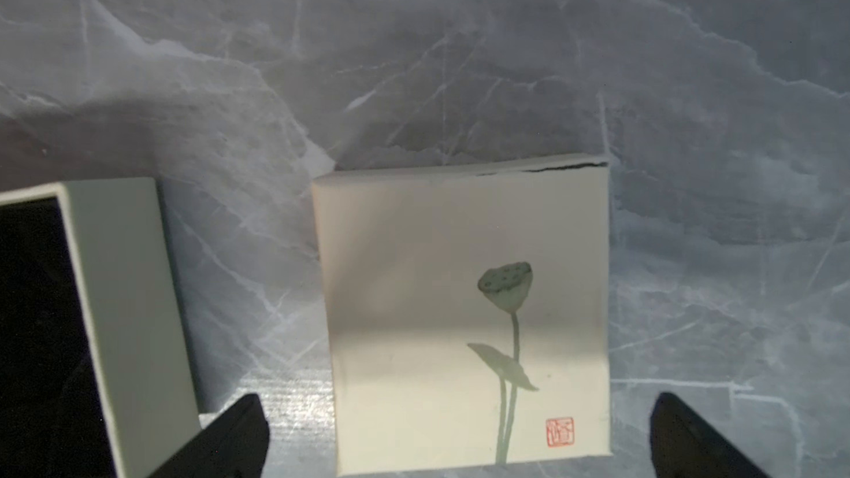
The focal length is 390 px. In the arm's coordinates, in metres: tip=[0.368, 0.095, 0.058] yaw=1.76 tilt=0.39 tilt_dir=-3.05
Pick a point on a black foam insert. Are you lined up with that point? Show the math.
Black foam insert: at (4, 301)
Going straight down, the gripper lands at: (456, 365)
Gap right in the image ≈ -0.149 m
Gap up in the image ≈ 0.014 m
Image right, in the arm's axes = (cos(yaw), sin(yaw)) = (cos(1.76), sin(1.76)) = (-0.188, 0.982)
Image up, in the arm's axes = (-sin(yaw), cos(yaw)) = (-0.982, -0.188)
Move = gap right × image right + gap up × image up = -0.149 × (-0.188, 0.982) + 0.014 × (-0.982, -0.188) = (0.014, -0.149) m
Goal = tip + move = (0.368, 0.095) + (0.014, -0.149) = (0.382, -0.054) m
Length of the move = √(0.014² + (-0.149)²) = 0.150 m
Lined up (within 0.02 m)? 0.150 ≥ 0.02, so no
